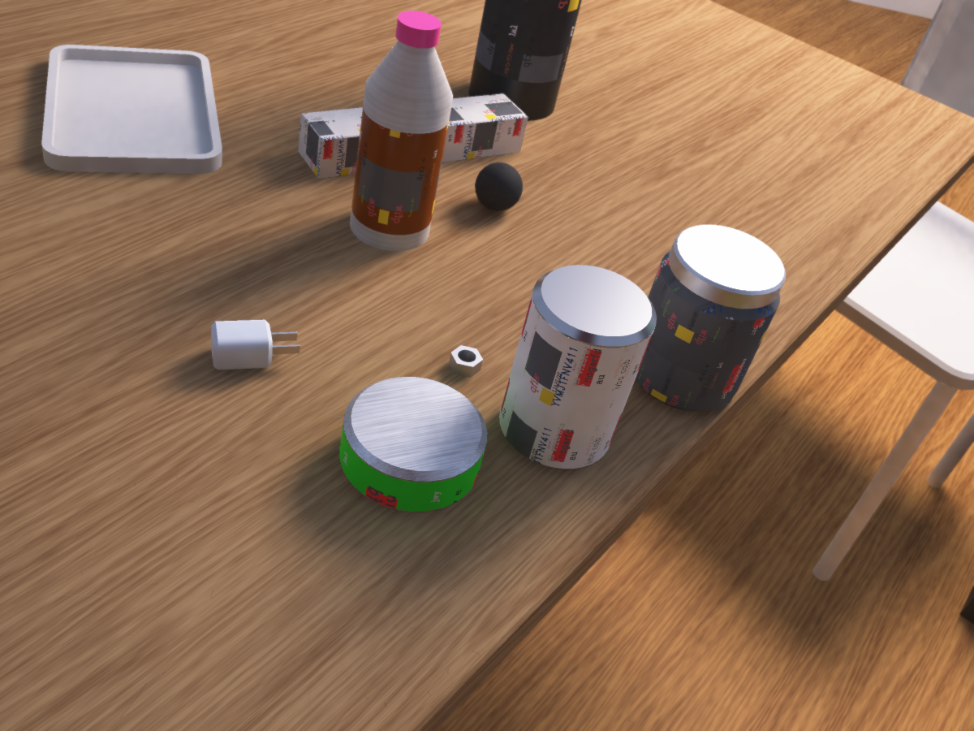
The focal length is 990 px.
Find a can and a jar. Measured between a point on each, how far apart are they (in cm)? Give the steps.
Can: at (575, 365), depth ≈ 55.9 cm
Jar: at (708, 316), depth ≈ 62.5 cm
Difference across the image ≈ 9.6 cm
Depth difference = 62.5 - 55.9 = 6.6 cm
Distance = √(difference across the image² + depth difference²) = √(9.6² + 6.6²) = 11.6 cm
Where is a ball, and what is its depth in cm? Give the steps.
Location: (498, 186)
Edge pixels: (498, 162), (498, 210)
Size in pixels = 210 - 162 = 48 px
Actual size ≈ 3.9 cm
Distance = focal length · actual size / size in pixels = 990 · 3.9 / 48 = 80.4 cm
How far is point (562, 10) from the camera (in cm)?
89.5
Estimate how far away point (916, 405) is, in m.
2.004
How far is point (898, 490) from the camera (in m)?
1.802
